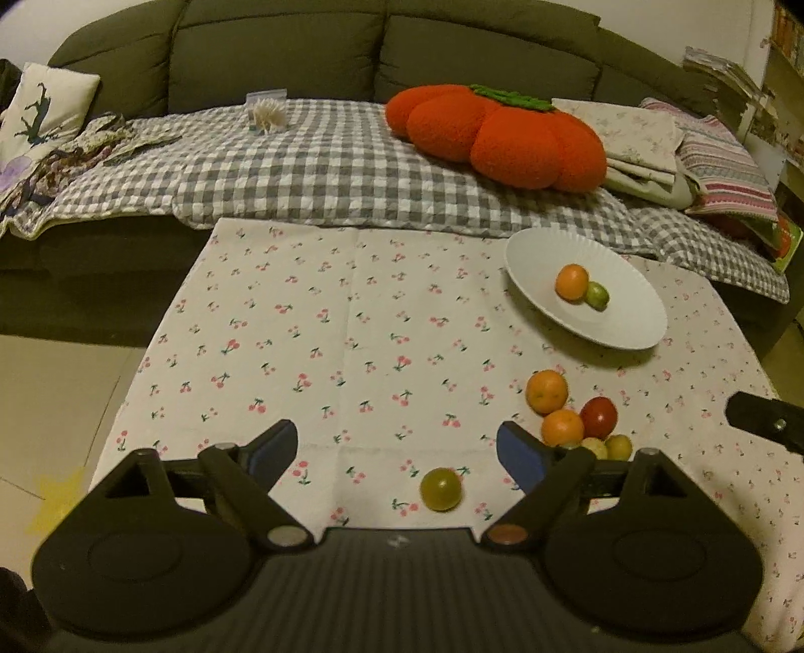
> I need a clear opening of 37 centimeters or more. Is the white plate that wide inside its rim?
no
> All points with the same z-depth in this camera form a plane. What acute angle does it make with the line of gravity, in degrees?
about 45°
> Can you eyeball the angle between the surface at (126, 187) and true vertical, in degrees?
about 70°
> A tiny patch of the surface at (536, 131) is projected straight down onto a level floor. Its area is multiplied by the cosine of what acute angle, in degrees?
about 26°
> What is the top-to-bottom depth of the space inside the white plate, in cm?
about 3 centimeters
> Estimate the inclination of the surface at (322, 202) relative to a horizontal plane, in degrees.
about 46°
